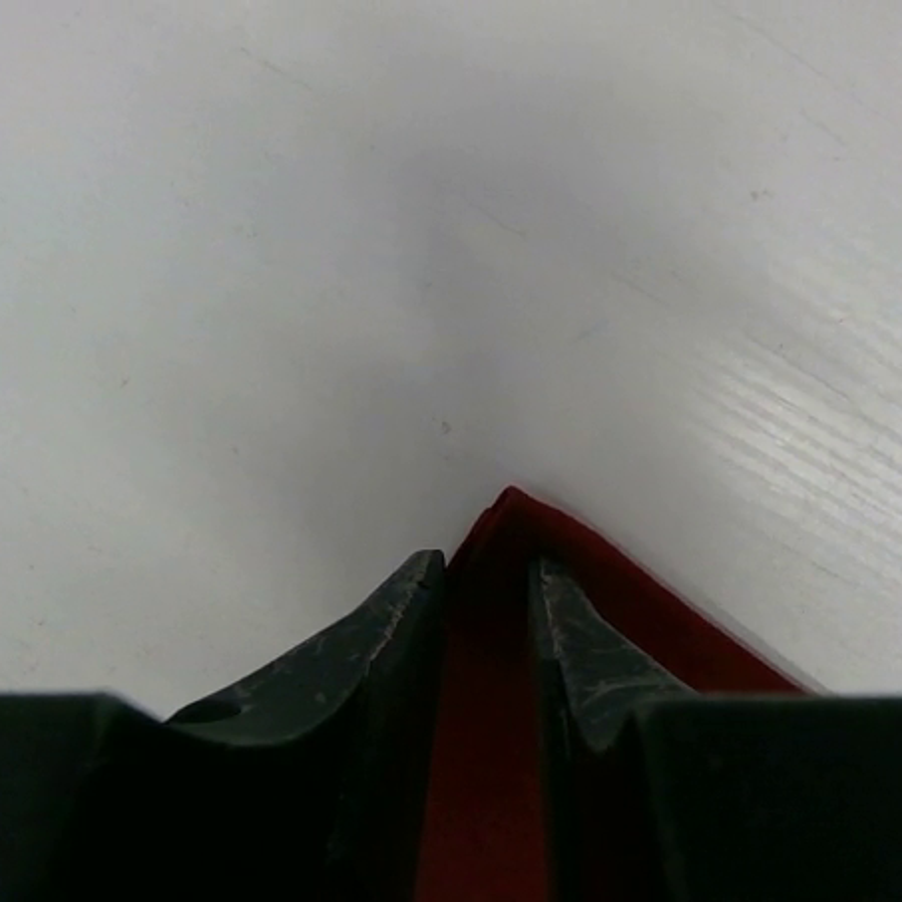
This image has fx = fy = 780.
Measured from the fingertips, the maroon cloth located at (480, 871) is 6.7 cm away.
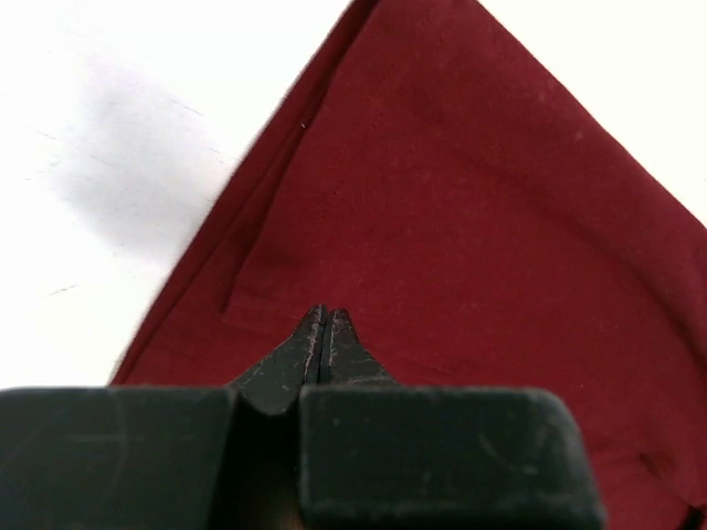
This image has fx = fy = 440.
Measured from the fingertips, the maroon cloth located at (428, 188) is 6.4 cm away.
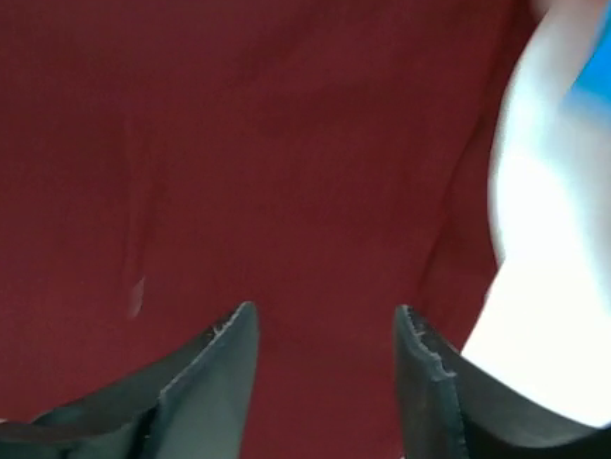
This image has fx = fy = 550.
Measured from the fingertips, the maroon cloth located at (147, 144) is 23.8 cm away.
